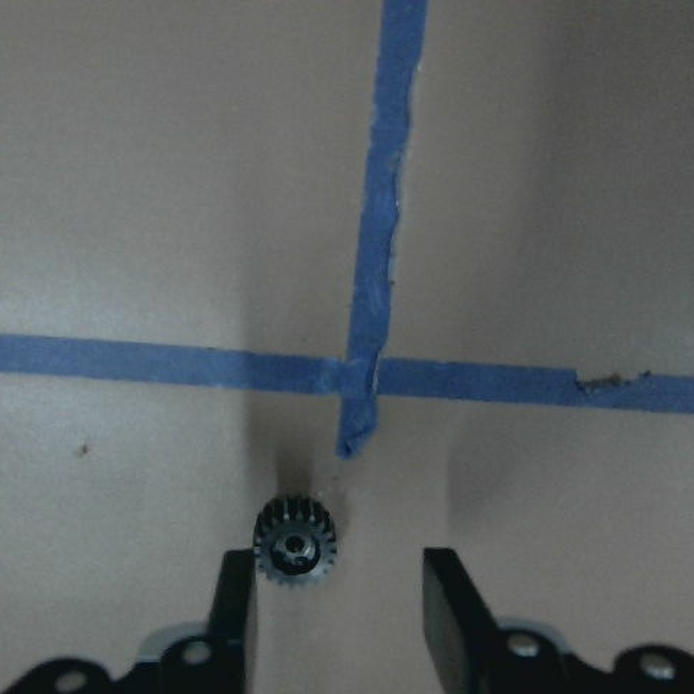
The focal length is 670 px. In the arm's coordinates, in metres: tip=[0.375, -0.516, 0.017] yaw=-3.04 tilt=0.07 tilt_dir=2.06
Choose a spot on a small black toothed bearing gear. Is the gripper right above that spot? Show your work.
Small black toothed bearing gear: pixel (294, 528)
Going straight down, the gripper lands at: (334, 565)
Error right in the image ≈ -0.010 m
Error up in the image ≈ 0.010 m
Image right, in the arm's axes = (cos(yaw), sin(yaw)) = (cos(-3.04), sin(-3.04)) = (-0.995, -0.101)
Image up, in the arm's axes = (-sin(yaw), cos(yaw)) = (0.101, -0.995)
Move = error right · image right + error up · image up = -0.010 · (-0.995, -0.101) + 0.010 · (0.101, -0.995) = (0.011, -0.009) m
Target = tip + move = (0.375, -0.516) + (0.011, -0.009) = (0.386, -0.525) m
Distance to move = √(0.011² + (-0.009)²) = 0.014 m
Lined up (within 0.02 m)? 0.014 < 0.02, so yes
